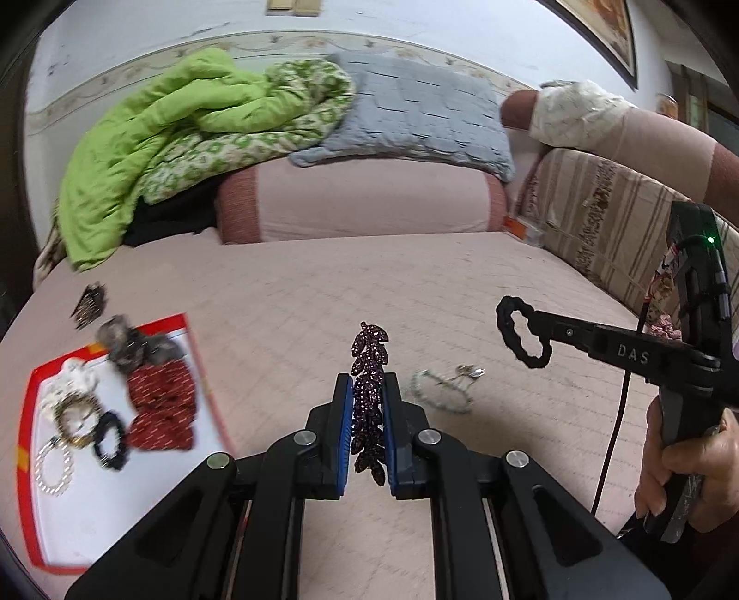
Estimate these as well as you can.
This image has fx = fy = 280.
Q1. Depth comparison between the red-rimmed white tray at (196, 353) and the point at (315, 549): which is farther?
A1. The red-rimmed white tray at (196, 353).

Q2. Let me know whether the point at (184, 237) is farther from the camera than 0.25 metres. (yes/no)
A2. Yes.

Q3. how much further is the point at (181, 333) than the red patterned scrunchie at (162, 406) from the cam
I need it in m.
A3. Around 0.111 metres.

Q4. From the camera's viewpoint, is the sparkly purple leaf-shaped clip at (368, 358) closer in than the green quilt at (153, 153)? (yes/no)
A4. Yes.

